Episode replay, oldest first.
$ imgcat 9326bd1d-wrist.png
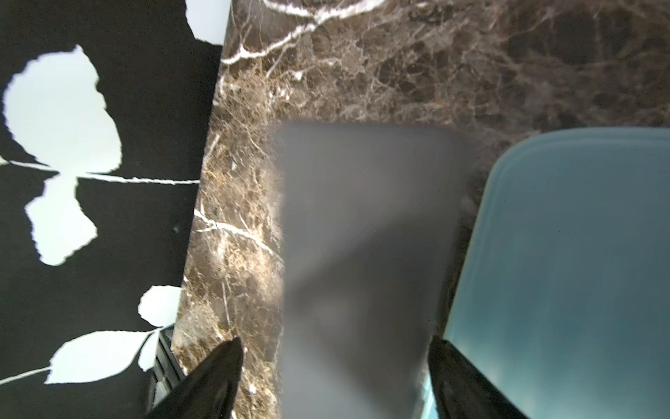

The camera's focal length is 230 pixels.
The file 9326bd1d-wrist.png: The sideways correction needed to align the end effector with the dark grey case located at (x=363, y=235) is 0.7 in to the right.
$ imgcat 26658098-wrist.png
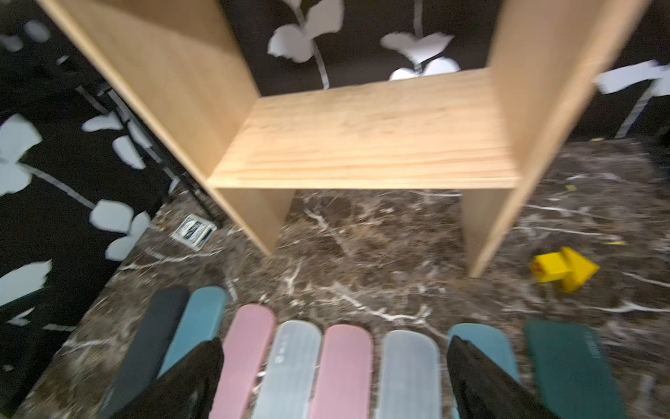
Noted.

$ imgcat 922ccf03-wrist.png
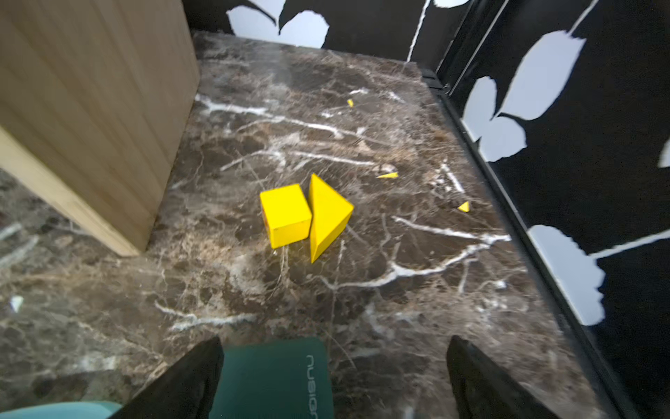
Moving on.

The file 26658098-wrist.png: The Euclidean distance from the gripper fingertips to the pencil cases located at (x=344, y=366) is 11.8 in.
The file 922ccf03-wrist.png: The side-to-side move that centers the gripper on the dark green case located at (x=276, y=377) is 1.1 in to the left.
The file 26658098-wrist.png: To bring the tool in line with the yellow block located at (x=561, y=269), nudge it right.
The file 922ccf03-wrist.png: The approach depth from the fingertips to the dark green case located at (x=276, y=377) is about 0.3 in.
